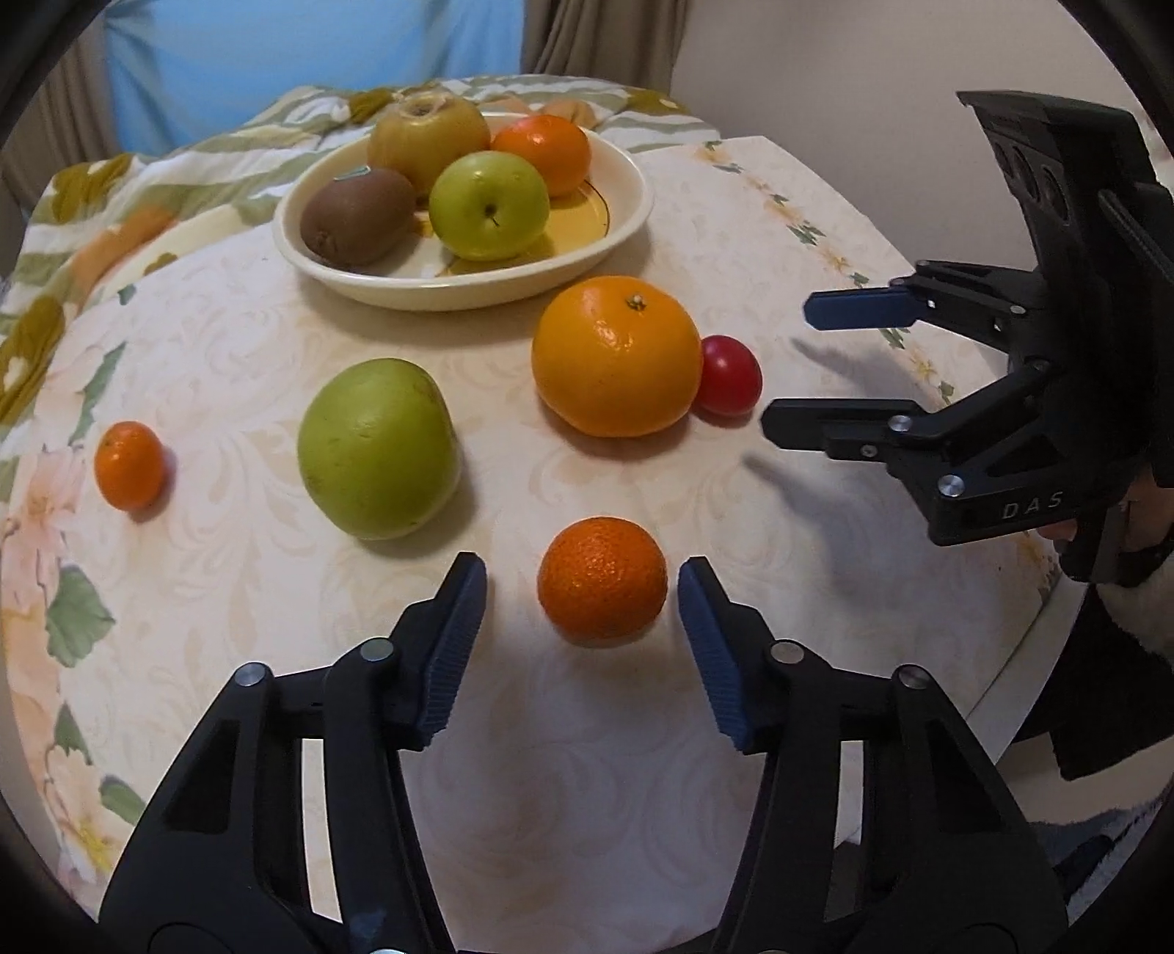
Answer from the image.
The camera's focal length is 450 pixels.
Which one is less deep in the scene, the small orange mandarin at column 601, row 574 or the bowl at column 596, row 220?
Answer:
the small orange mandarin
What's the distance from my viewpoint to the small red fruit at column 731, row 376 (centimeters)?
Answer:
roughly 16.2 cm
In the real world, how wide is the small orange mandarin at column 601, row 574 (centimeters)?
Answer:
roughly 3.5 cm
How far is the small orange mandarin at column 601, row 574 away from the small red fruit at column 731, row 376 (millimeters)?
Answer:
roughly 94 mm
